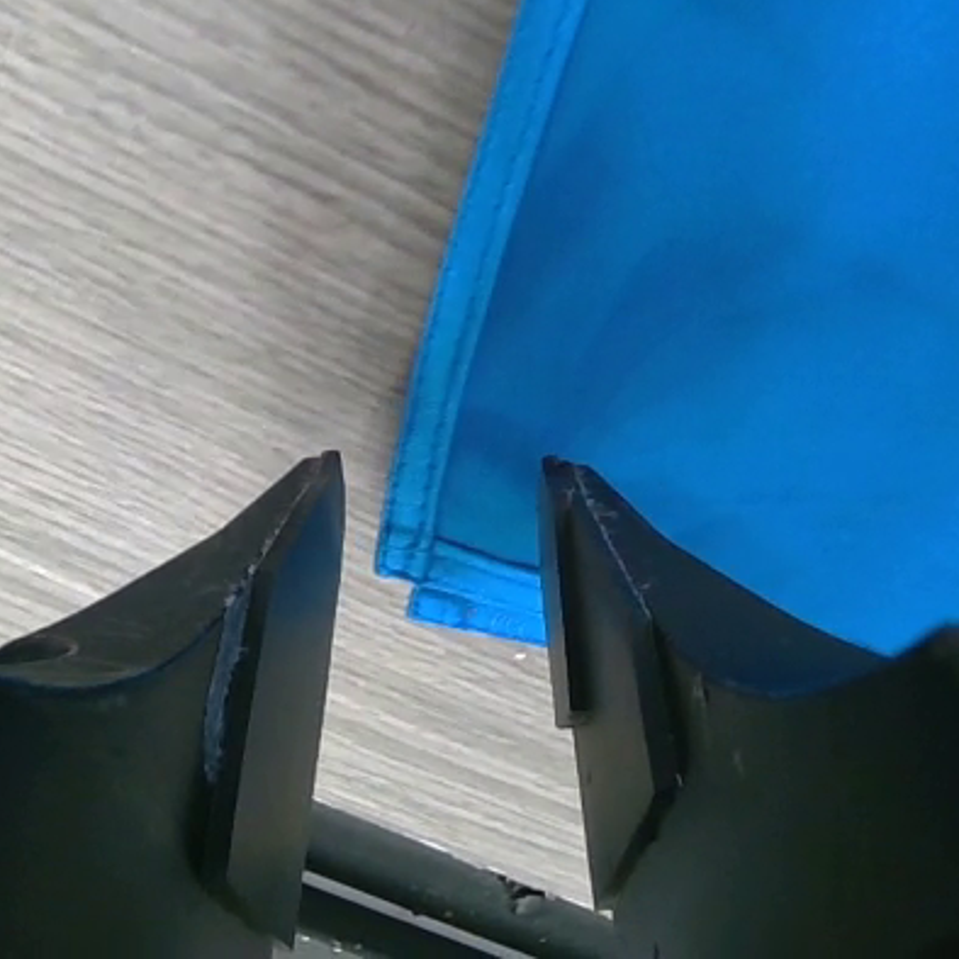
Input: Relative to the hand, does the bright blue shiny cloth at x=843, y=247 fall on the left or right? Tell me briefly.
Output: Right.
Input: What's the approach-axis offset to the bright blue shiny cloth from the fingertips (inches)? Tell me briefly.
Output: Roughly 0.9 inches.
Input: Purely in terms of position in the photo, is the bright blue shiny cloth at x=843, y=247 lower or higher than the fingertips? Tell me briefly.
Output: In the photo, the bright blue shiny cloth at x=843, y=247 appears higher than the fingertips.
